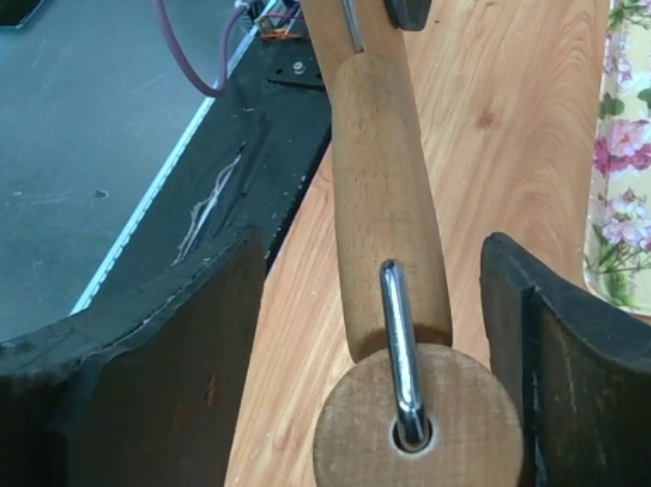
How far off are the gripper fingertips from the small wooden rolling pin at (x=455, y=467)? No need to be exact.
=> 7cm
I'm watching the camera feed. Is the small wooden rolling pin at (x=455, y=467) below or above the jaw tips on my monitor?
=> below
